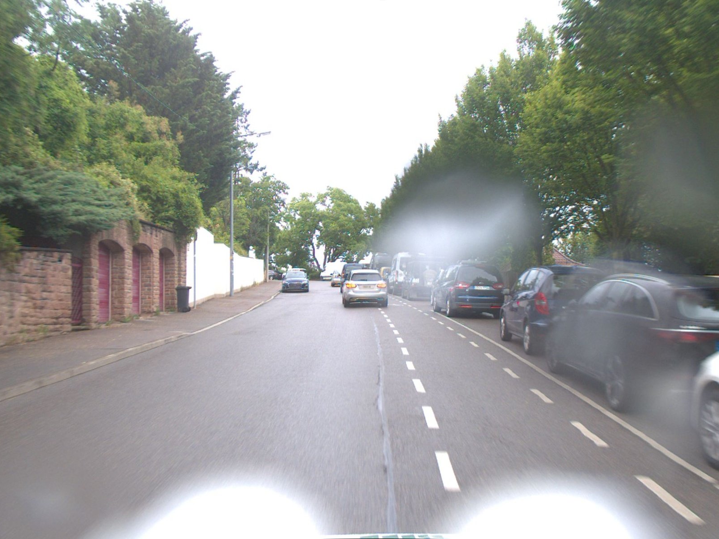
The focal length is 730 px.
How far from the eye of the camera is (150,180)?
26.3 metres

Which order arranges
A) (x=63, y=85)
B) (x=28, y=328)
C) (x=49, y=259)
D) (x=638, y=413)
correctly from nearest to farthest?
(x=638, y=413), (x=28, y=328), (x=49, y=259), (x=63, y=85)

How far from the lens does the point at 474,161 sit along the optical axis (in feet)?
75.9

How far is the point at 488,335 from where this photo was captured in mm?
16675

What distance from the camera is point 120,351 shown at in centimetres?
1352

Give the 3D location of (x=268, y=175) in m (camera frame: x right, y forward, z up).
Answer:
(-9.68, 78.10, 9.64)

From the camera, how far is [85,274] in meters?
18.5

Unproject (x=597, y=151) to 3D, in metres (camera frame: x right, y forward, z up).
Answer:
(5.09, 15.38, 2.41)

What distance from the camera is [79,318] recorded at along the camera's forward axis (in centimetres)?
1847

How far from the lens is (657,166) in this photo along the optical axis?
12348 millimetres

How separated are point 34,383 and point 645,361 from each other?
302 inches

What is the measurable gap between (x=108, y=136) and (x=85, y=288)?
30.7ft

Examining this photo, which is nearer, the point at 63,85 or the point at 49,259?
the point at 49,259

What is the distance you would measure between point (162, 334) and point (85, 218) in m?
3.06

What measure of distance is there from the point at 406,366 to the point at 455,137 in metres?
13.0

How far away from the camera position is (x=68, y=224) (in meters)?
16.8

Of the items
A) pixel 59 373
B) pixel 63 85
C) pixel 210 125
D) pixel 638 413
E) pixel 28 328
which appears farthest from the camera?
pixel 210 125

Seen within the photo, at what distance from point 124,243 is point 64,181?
4.29 meters

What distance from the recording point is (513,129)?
22605 mm

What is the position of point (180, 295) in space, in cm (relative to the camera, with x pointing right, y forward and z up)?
(-667, 2735, -92)

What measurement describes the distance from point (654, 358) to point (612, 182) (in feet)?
29.3

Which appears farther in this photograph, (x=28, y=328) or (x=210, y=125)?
(x=210, y=125)

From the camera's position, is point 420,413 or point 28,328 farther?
point 28,328
